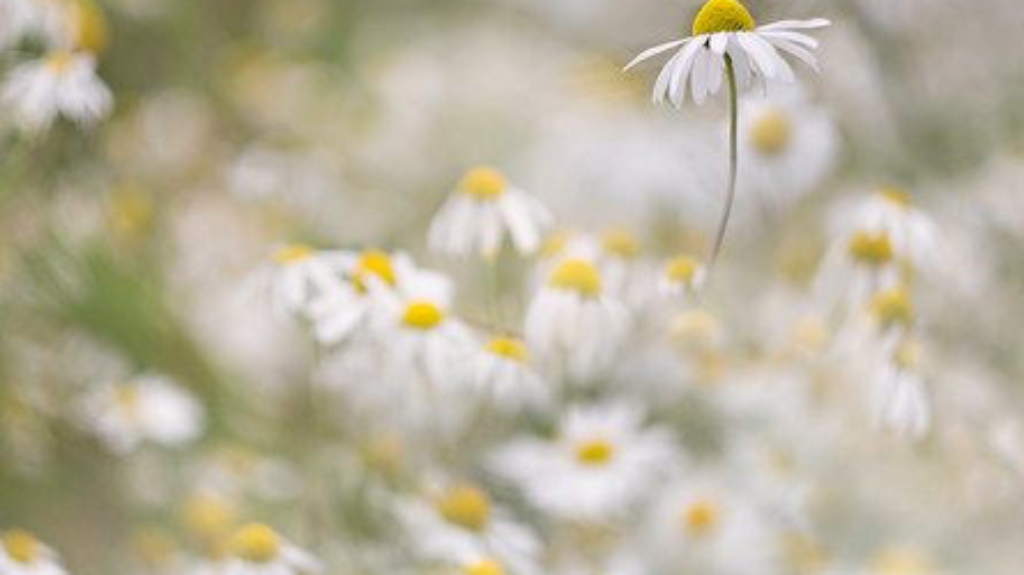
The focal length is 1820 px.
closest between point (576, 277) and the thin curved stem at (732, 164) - the thin curved stem at (732, 164)
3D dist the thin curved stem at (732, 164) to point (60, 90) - 0.114 m
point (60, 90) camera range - 0.276 m
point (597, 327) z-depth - 0.250 m
